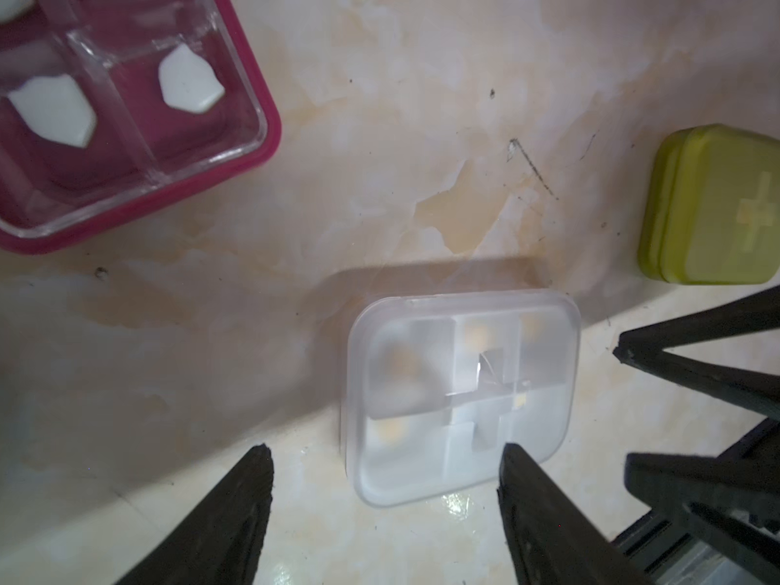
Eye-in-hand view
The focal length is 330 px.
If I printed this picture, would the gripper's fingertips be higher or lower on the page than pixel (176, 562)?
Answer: higher
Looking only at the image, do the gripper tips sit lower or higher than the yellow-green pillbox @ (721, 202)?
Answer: lower
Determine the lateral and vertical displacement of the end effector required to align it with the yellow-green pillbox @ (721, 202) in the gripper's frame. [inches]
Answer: right: 6.2, up: 2.0
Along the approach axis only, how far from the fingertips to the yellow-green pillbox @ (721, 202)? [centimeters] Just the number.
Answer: 8.9
